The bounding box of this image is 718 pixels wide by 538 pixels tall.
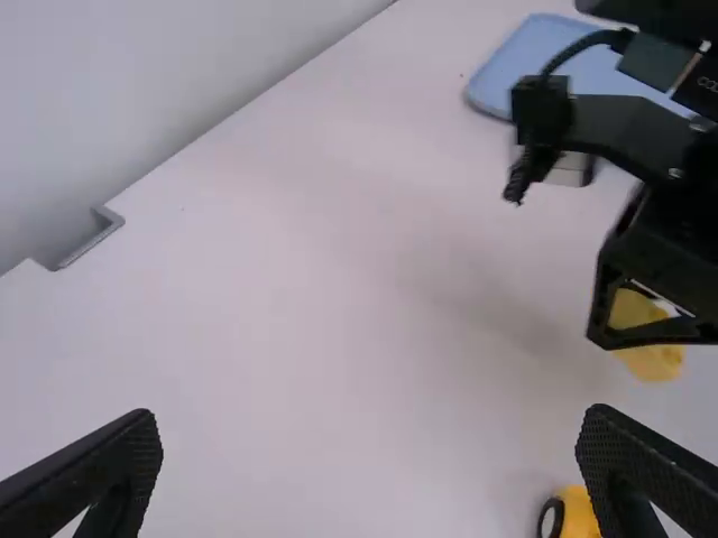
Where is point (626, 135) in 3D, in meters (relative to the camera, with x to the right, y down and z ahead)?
(0.105, -0.056, 0.177)

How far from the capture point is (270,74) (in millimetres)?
505

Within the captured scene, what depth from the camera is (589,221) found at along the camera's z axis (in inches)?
15.16

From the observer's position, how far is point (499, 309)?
32.5 centimetres

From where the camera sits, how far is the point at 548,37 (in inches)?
23.07

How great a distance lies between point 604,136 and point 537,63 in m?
0.435

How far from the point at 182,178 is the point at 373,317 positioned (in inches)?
8.61

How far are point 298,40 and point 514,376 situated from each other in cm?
45.4

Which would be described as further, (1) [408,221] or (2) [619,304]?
(1) [408,221]

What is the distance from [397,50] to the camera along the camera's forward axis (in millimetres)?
545

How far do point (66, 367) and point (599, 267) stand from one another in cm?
31.6

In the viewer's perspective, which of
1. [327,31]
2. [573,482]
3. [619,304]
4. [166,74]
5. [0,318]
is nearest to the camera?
[619,304]

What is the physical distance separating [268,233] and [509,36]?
44.6cm

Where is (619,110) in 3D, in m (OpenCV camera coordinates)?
(0.107, -0.070, 0.186)

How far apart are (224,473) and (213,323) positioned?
3.98 inches

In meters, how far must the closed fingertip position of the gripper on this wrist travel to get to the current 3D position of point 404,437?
0.184

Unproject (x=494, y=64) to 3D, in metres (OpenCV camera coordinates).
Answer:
(0.154, -0.256, 0.534)

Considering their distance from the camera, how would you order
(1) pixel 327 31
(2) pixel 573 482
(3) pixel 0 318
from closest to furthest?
(2) pixel 573 482 < (3) pixel 0 318 < (1) pixel 327 31

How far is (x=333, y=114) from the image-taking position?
1.501 feet

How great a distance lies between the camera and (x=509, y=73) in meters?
0.523

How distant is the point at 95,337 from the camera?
293 mm

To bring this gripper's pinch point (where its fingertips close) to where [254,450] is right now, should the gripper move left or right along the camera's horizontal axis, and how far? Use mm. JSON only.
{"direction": "left", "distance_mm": 68}

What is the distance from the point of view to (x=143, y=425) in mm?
88

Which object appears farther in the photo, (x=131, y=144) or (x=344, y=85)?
(x=344, y=85)

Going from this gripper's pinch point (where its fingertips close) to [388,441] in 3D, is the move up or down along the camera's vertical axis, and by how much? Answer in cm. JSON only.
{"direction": "down", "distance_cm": 6.7}

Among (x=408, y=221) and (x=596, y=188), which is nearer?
(x=408, y=221)

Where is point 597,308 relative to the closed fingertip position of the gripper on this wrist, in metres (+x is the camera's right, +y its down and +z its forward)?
(0.115, -0.017, 0.125)
